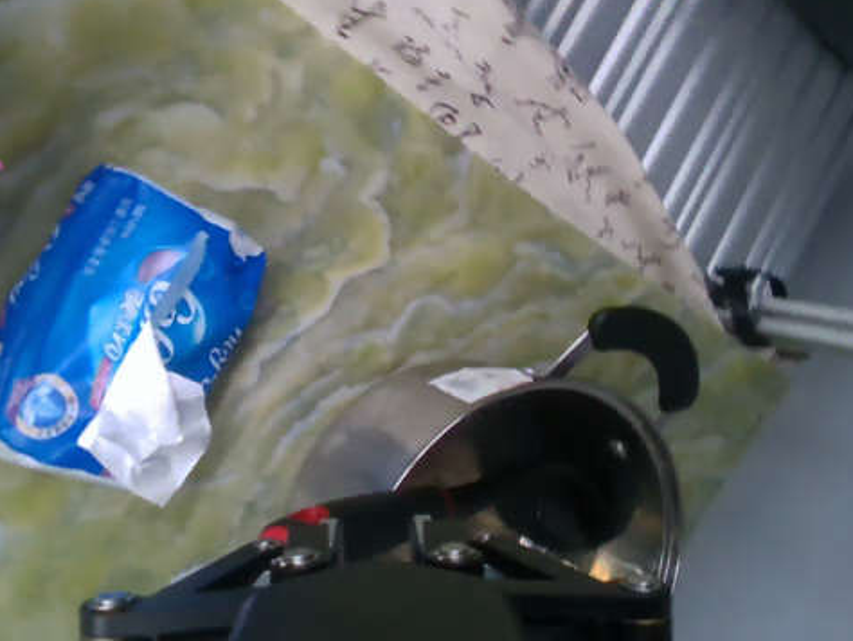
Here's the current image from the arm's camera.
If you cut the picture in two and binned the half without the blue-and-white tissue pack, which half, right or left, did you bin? Right
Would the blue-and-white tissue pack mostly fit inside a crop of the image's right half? No
